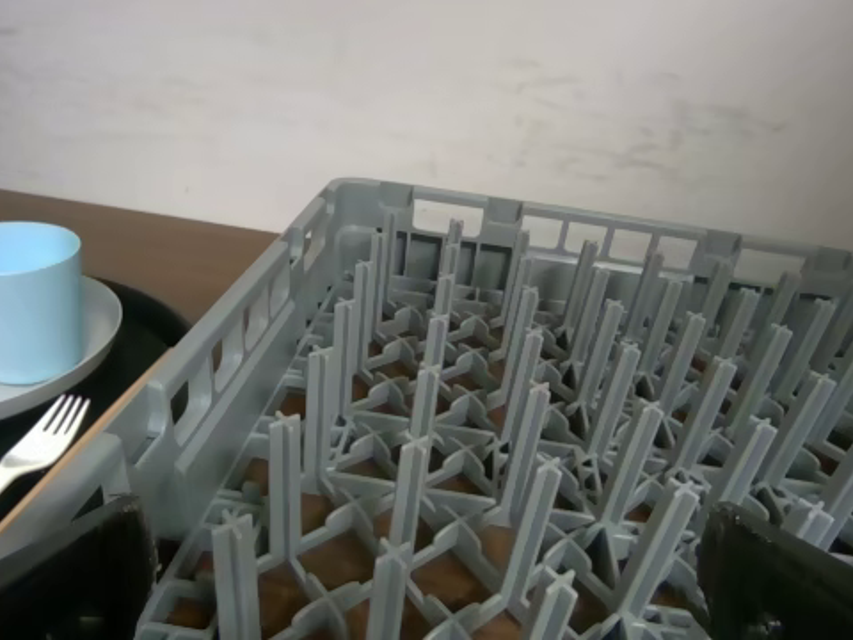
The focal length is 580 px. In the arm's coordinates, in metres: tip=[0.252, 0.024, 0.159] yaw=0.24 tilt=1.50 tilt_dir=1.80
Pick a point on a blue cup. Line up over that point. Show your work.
Blue cup: pixel (9, 301)
Where the gripper would land: below the picture
Gap right in the picture ≈ -0.226 m
Gap up in the picture ≈ 0.220 m
Picture right, in the arm's axes = (cos(yaw), sin(yaw)) = (cos(0.24), sin(0.24)) = (0.971, 0.238)
Picture up, in the arm's axes = (-sin(yaw), cos(yaw)) = (-0.238, 0.971)
Move = gap right · picture right + gap up · picture up = -0.226 · (0.971, 0.238) + 0.220 · (-0.238, 0.971) = (-0.272, 0.160) m
Goal = tip + move = (0.252, 0.024) + (-0.272, 0.160) = (-0.020, 0.184) m
Distance to move = √((-0.272)² + 0.160²) = 0.316 m
Lined up before moving (within 0.02 m)? 0.316 ≥ 0.02, so no
